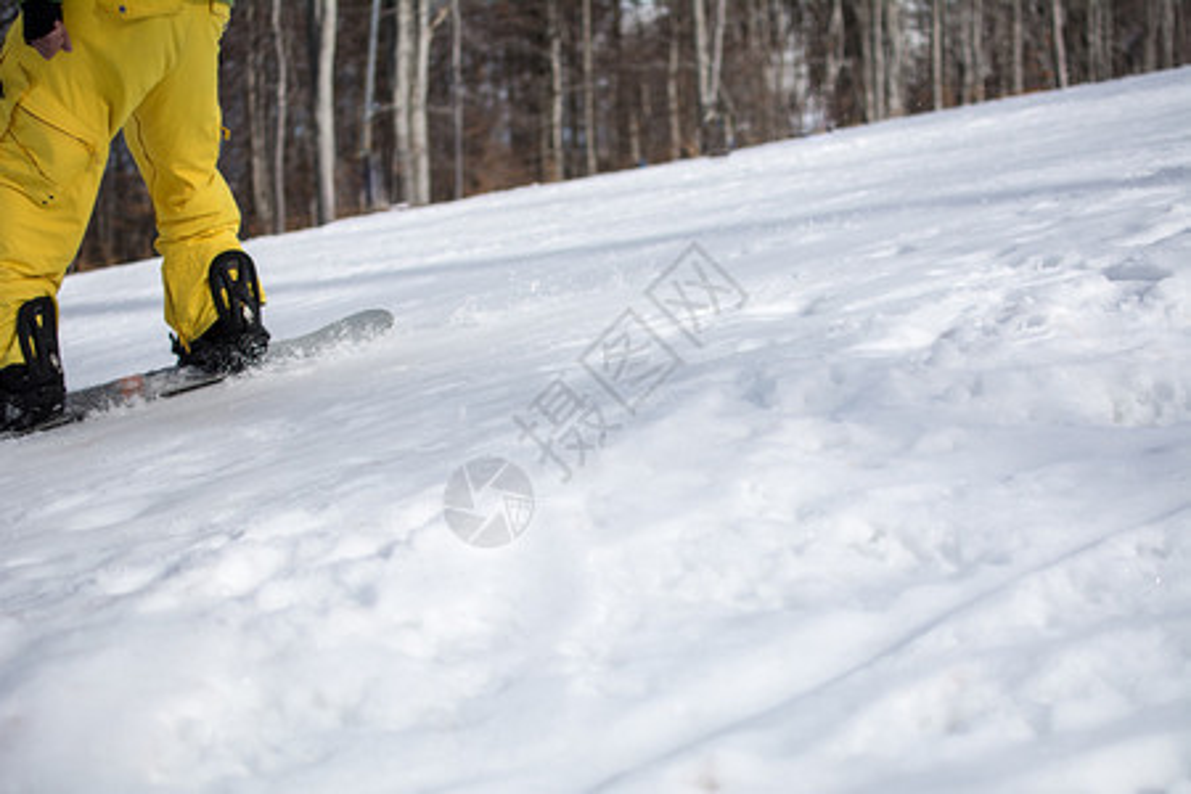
The spot at pixel column 535, row 673 and the snowboard: which is further from the camera?
The snowboard
Report the depth value at the black snowboard boot at pixel column 234, row 321. Roughly is fine.
2.7 metres
How far is the spot at pixel column 898, row 673 from me, looking through this camera? Roughly is fine.
1.5 metres
The spot at pixel column 1187, row 501 is how far from the camera? Roughly is fine.
1.6 metres
The spot at pixel column 1052, row 522 is how far from the camera? Roughly is fine.
1.6 metres
